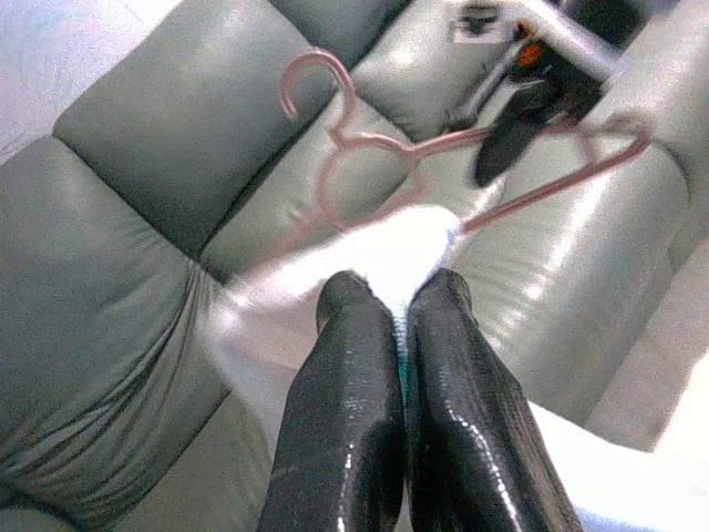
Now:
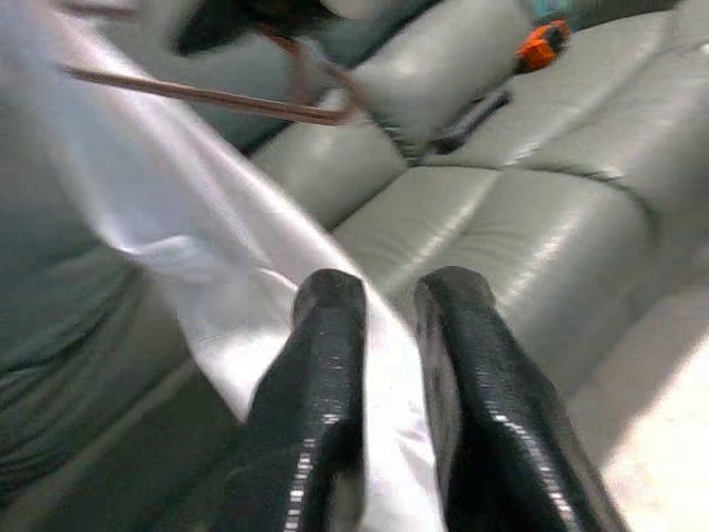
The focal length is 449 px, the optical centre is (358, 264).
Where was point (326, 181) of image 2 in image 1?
[348, 182]
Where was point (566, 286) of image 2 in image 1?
[610, 243]
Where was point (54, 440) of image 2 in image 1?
[137, 471]
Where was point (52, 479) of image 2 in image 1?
[141, 508]
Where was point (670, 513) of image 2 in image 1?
out of view
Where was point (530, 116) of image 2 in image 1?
hidden
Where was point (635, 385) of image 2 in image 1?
[689, 330]
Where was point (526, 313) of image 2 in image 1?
[576, 276]
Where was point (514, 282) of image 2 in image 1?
[558, 248]
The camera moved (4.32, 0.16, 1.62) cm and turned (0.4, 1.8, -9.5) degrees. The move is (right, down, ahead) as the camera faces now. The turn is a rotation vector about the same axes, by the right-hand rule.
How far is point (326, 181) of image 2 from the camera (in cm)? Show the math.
Match in image 1: (348, 182)
Lens distortion: small
Without the rotation = (348, 182) rotated by (-0.4, -1.8, 9.5) degrees = (347, 183)
Shift in x = 347 - 326 = 21 px
Pixels from centre = 347 - 358 = -11 px
Depth = (focal length * move right - pixels from centre * move ahead) / shift = (449 * 4.32 - (-11) * 1.62) / 21 = (1939.68 - (-17.82)) / 21 = 1957.5 / 21 = 93.2 cm
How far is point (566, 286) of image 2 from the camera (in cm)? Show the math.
Match in image 1: (610, 243)
Lens distortion: small
Without the rotation = (610, 243) rotated by (-0.4, -1.8, 9.5) degrees = (592, 286)
Shift in x = 592 - 566 = 26 px
Pixels from centre = 592 - 358 = 234 px
Depth = (focal length * move right - pixels from centre * move ahead) / shift = (449 * 4.32 - 234 * 1.62) / 26 = (1939.68 - 379.08) / 26 = 1560.6 / 26 = 60.0 cm
